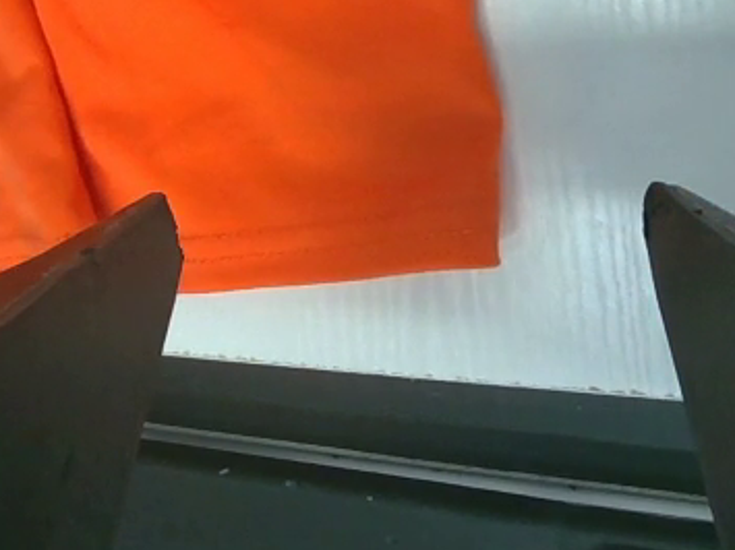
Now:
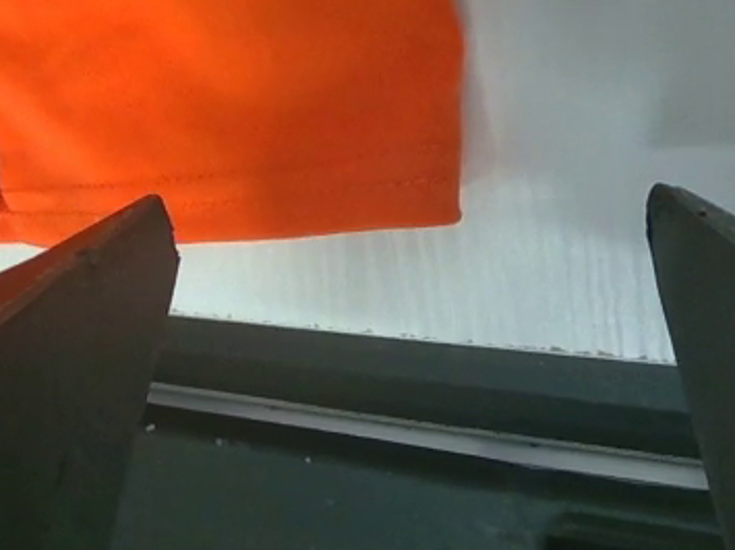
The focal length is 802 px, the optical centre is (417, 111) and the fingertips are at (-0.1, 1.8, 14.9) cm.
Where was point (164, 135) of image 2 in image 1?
[248, 192]
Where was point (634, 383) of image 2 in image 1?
[662, 422]
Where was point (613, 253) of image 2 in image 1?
[641, 296]
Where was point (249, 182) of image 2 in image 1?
[318, 232]
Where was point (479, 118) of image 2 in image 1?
[520, 179]
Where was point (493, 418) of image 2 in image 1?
[539, 461]
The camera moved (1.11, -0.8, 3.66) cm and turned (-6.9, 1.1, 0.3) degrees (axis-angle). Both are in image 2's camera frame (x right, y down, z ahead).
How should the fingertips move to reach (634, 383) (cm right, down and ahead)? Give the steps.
Same point in image 1: (662, 422)
Lens distortion: small
Corrected for the turn = (662, 422) rotated by (6.9, -1.1, -0.3) degrees = (638, 313)
Disparity in y = 313 - 383 = -70 px
Pixels from centre = 313 - 111 = 202 px
Depth = (focal length * move down - pixels from centre * move ahead) / disparity = (802 * (-0.8) - 202 * 3.66) / (-70) = (-641.6 - 739.32) / (-70) = -1380.92 / (-70) = 19.7 cm
Right of the camera = (x - centre x) * depth / focal length = (634 - 417) * 19.7 / 802 = 5.3 cm
Down from the camera = (y - centre y) * depth / focal length = (383 - 111) * 19.7 / 802 = 6.7 cm
From the fingertips = (right, down, depth) - fingertips = (5.3, 6.7, 19.7) - (-0.1, 1.8, 14.9) = (5.4, 4.9, 4.8) cm
Between the fingers? no
